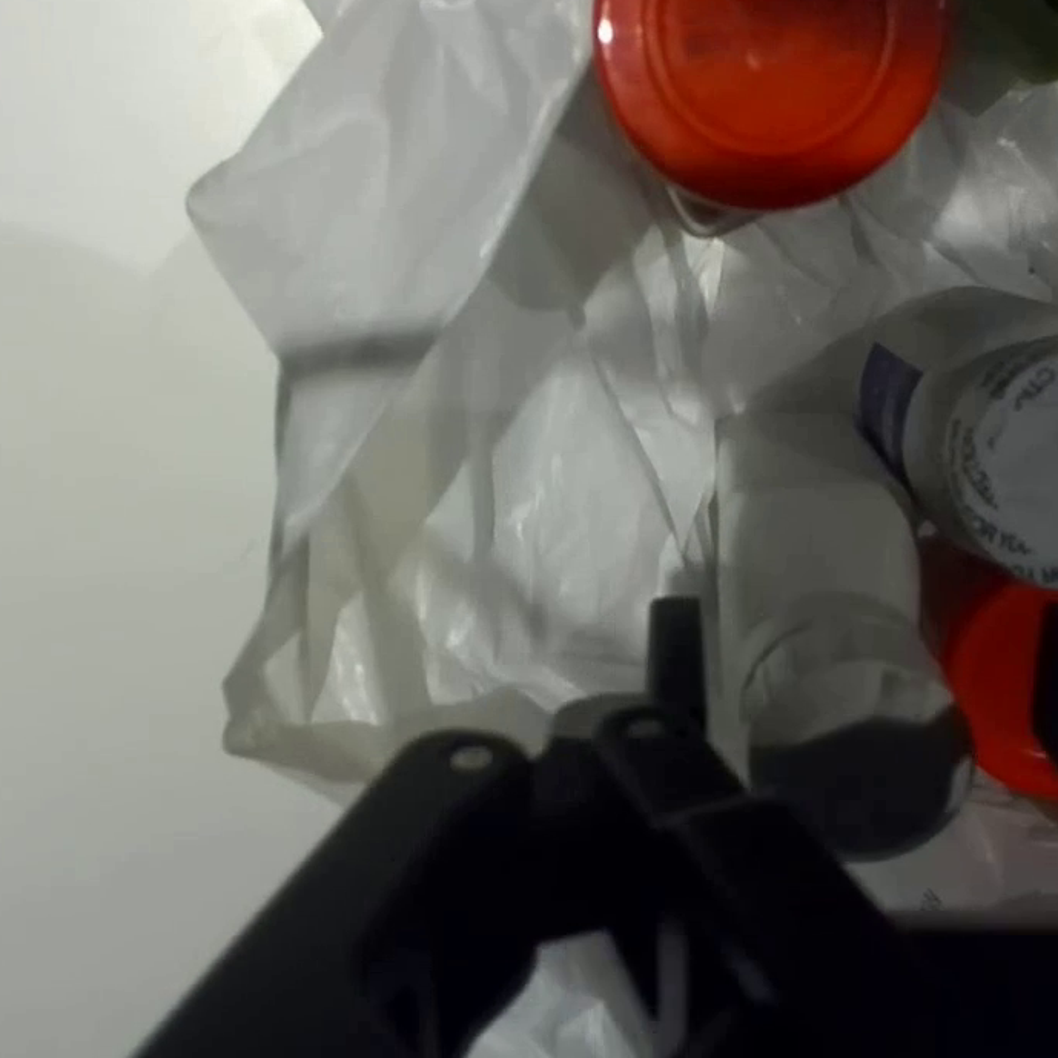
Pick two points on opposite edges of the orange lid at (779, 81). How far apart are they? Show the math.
Physical size ≈ 4.1 cm
Edges: (602, 81), (937, 81)
Size in pixels = 937 - 602 = 335 px
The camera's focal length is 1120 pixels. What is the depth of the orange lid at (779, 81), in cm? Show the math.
Depth = focal length · physical size / size in pixels = 1120 · 4.1 / 335 = 13.7 cm
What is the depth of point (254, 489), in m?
0.268
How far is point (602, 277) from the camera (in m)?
0.212
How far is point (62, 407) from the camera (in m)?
0.262
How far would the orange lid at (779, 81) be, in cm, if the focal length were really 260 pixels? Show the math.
Depth = focal length · physical size / size in pixels = 260 · 4.1 / 335 = 3.2 cm
